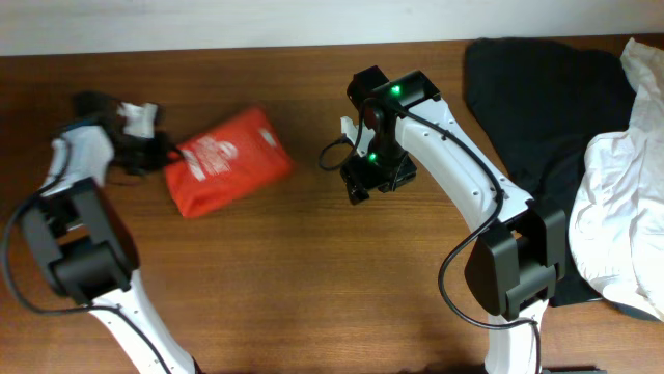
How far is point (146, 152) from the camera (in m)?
0.86
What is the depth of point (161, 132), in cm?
86.9
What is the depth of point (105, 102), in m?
0.82
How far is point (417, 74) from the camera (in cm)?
60.4
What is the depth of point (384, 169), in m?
0.71
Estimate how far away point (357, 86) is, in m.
0.69
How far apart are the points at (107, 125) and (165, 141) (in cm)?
15.4
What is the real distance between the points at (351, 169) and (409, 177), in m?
0.10
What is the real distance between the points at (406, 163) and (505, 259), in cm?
30.9
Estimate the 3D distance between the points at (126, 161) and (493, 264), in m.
0.64
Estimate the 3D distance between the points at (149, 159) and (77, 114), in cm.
14.0
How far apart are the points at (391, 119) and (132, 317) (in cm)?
41.1
